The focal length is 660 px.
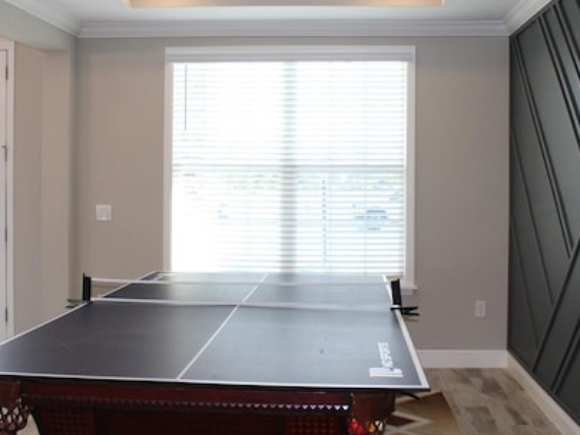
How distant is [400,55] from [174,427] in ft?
11.2

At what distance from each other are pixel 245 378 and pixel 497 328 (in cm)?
331

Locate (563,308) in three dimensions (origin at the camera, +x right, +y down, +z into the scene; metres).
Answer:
(1.48, 0.49, 3.60)

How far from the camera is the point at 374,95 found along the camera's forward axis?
4879 millimetres

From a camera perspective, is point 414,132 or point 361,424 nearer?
point 361,424

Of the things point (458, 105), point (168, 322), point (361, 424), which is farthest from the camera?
point (458, 105)

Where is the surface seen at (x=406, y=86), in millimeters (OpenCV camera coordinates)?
(852, -964, 4835)

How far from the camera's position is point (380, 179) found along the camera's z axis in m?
4.93

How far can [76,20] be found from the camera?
15.6 feet

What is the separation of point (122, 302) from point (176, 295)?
0.97 feet

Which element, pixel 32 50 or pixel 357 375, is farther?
pixel 32 50

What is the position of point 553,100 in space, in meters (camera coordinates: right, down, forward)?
(1.50, -0.66, 3.73)

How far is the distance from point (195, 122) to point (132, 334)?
8.97ft

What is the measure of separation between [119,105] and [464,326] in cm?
303

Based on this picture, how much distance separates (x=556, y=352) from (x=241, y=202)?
242 cm

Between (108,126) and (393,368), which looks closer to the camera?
(393,368)

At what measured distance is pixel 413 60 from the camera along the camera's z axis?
478cm

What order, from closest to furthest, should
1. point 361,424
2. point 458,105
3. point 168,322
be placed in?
point 361,424 → point 168,322 → point 458,105

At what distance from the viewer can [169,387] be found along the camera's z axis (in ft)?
6.50

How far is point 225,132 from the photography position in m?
4.98

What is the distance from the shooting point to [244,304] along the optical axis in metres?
3.08

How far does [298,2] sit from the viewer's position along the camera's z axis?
432 centimetres

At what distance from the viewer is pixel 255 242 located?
5.00 metres
